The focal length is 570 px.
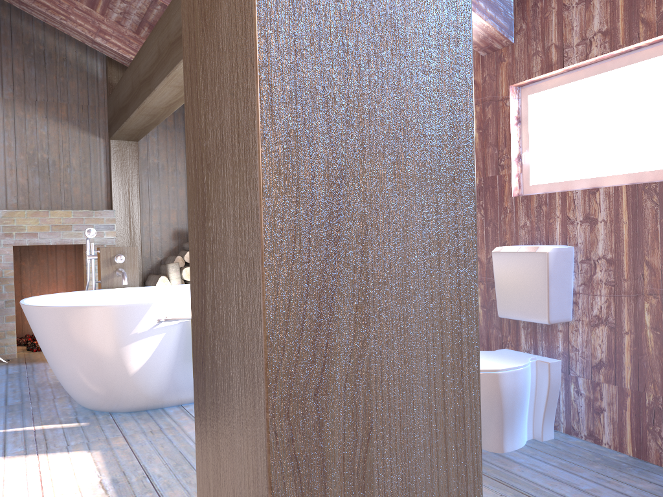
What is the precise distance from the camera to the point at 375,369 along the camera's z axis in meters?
0.57

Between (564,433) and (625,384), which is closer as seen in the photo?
(625,384)

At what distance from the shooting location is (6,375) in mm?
4376

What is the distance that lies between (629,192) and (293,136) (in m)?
2.31

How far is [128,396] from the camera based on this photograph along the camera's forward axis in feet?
10.6

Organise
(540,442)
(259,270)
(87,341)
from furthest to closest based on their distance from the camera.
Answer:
(87,341), (540,442), (259,270)

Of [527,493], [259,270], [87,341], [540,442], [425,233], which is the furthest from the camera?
[87,341]

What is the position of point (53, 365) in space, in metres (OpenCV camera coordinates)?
(-1.57, 0.66, 3.24)

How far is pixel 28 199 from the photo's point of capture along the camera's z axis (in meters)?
5.26

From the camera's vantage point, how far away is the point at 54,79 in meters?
5.36

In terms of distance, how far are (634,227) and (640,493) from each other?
1047mm

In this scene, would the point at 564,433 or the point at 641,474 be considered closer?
the point at 641,474

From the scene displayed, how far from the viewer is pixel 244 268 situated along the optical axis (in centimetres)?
56

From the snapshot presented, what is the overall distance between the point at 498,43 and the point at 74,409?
3.17 metres

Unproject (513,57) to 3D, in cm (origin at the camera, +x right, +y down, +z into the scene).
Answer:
(94, -99, 298)

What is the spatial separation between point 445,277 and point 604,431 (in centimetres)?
239

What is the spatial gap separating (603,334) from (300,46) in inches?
96.7

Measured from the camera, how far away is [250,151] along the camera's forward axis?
53 centimetres

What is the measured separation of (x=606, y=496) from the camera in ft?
6.88

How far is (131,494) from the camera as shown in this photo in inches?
87.8

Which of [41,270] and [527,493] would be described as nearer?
[527,493]

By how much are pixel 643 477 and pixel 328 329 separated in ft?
7.41

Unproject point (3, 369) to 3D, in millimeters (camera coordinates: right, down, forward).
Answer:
(-2607, 965, 4564)
